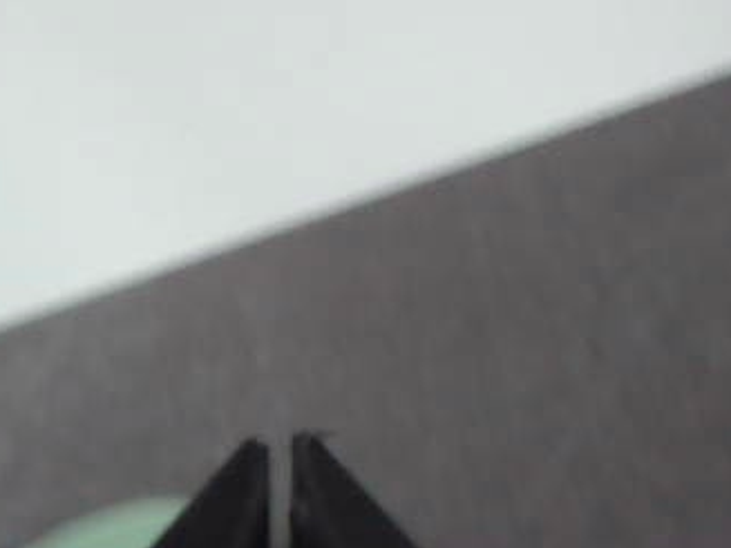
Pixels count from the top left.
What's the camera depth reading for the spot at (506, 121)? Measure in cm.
~74.4 centimeters
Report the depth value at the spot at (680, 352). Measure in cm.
~46.0 centimeters
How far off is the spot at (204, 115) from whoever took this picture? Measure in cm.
~72.7 centimeters
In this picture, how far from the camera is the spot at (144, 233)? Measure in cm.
~76.3 centimeters
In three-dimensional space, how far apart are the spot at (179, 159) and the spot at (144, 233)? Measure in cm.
~6.7 centimeters
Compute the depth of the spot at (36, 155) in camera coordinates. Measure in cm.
~73.2 centimeters
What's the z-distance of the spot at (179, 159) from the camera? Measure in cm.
~74.0 centimeters
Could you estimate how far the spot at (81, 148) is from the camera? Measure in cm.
~73.1 centimeters
